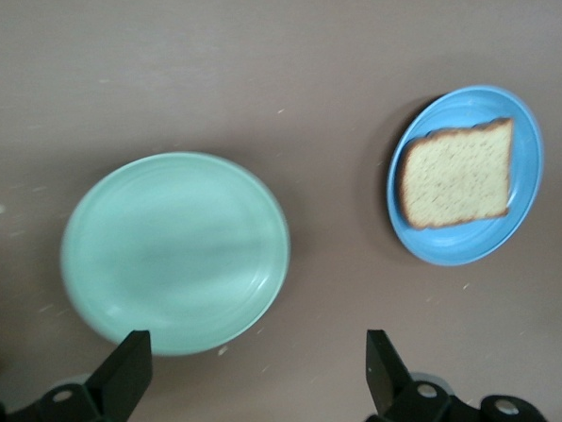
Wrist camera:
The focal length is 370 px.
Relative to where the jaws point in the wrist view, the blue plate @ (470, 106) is 14.3cm up.
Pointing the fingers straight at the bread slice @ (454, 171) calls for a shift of 19.8cm right and 7.2cm up.
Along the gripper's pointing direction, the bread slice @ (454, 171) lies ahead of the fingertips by 24.1cm.
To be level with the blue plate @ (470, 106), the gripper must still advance 24.9cm.
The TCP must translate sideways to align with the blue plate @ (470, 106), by 21.5cm right.
